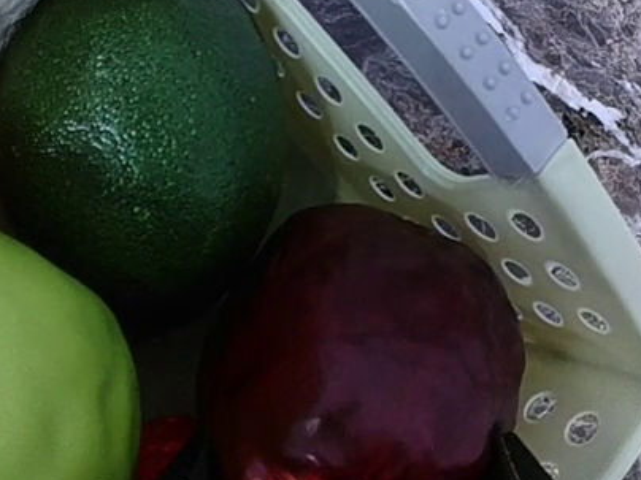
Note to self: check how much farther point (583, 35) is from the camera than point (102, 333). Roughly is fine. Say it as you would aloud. Ten centimetres.
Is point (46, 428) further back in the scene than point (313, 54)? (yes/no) No.
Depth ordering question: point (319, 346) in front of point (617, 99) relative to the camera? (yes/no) Yes.
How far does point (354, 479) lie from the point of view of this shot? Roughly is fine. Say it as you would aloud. Eight centimetres.
